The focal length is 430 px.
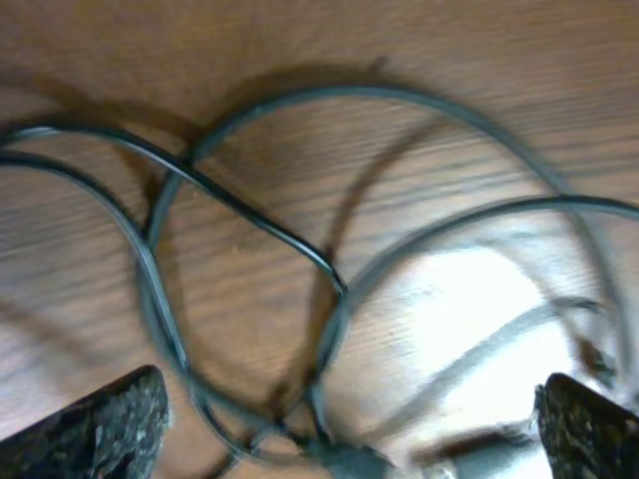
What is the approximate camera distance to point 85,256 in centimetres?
12.3

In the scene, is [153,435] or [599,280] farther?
[599,280]

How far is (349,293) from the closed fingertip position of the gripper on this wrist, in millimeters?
52

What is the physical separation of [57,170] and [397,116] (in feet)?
0.302

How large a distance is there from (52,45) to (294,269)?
8.3 cm

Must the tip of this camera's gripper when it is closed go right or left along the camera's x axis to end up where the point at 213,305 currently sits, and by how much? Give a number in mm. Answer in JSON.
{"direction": "left", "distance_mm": 40}

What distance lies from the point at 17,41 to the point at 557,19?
148 mm

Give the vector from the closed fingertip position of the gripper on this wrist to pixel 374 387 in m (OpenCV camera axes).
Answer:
(0.012, 0.021, 0.065)

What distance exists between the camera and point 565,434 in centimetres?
8.2

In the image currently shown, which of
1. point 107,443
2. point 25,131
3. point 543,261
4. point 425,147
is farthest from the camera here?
point 543,261

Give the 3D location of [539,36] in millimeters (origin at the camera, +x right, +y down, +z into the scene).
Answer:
(70, -64, 130)

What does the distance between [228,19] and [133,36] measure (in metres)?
0.023

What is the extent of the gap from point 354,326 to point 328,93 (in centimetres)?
7.7

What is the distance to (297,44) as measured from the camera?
4.60 inches

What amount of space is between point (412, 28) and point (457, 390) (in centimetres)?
13.4

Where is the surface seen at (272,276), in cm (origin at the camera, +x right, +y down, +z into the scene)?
(-1.4, 1.1, 13.6)

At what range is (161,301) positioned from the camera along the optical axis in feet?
0.431

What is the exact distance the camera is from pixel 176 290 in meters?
0.131

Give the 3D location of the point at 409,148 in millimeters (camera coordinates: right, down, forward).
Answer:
(28, -28, 133)

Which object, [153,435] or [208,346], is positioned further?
[208,346]

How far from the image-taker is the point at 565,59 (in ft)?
0.440

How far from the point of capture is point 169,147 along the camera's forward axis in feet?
0.389

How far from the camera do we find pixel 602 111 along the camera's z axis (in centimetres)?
14.3

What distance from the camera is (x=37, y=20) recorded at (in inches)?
4.10

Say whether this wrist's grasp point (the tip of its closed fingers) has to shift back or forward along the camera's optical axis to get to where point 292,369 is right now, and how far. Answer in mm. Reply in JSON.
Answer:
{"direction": "forward", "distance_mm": 54}

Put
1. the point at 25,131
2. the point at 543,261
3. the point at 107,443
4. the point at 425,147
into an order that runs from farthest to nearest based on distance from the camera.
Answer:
1. the point at 543,261
2. the point at 425,147
3. the point at 25,131
4. the point at 107,443

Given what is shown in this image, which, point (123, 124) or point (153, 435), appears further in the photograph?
point (123, 124)
